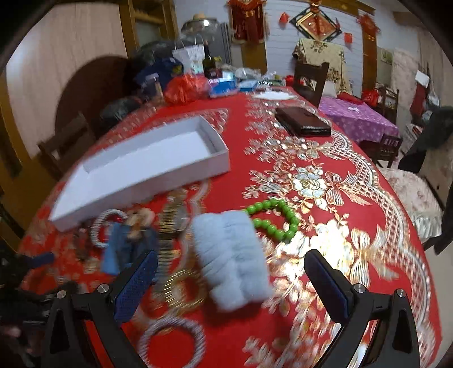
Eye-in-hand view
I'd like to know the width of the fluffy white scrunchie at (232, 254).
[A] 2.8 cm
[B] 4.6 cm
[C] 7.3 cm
B

